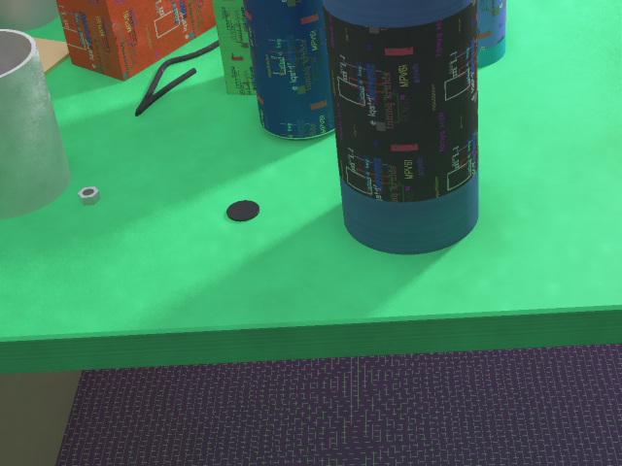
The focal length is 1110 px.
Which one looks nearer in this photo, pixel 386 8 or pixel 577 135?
pixel 386 8

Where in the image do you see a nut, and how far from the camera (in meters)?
[88, 195], 0.764 meters

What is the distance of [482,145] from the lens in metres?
0.780

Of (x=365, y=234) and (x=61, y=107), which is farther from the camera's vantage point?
(x=61, y=107)

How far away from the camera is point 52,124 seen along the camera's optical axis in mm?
763

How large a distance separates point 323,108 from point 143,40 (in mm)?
201

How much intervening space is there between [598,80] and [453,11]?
275mm

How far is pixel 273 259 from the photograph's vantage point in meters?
0.697

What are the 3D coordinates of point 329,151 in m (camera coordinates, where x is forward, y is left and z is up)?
(0.792, -0.014, 0.058)

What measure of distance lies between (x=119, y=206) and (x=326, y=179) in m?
0.144

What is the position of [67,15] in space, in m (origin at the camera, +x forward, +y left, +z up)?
(0.908, 0.200, 0.179)

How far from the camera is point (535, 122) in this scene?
79.7 centimetres

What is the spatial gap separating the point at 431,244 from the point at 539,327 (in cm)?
8.7

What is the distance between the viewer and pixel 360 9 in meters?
0.596

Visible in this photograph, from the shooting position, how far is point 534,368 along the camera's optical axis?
5.090 ft

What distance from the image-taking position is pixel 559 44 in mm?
888

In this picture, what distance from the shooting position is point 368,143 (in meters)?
0.647

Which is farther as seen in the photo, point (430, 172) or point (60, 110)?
point (60, 110)
